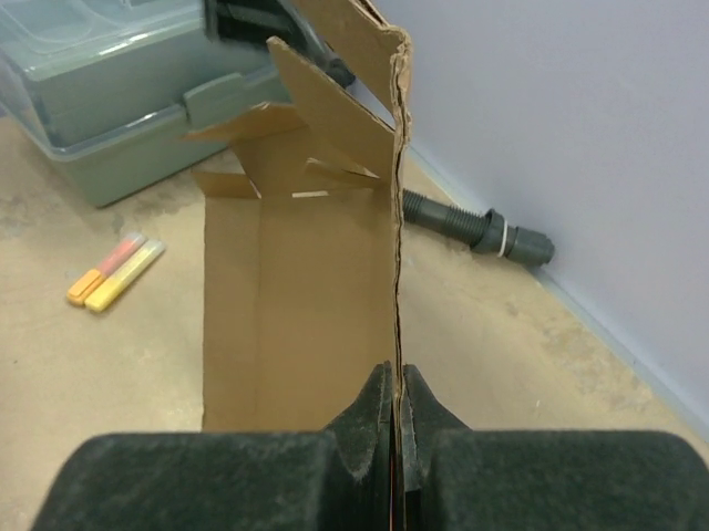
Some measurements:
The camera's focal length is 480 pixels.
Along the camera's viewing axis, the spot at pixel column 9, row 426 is 53.1 cm out.
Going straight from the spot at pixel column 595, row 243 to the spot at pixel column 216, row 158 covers 58.0 cm.
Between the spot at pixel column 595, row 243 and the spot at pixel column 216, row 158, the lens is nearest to the spot at pixel column 595, row 243.
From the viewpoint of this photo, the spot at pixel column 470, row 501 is 3.1 cm away.
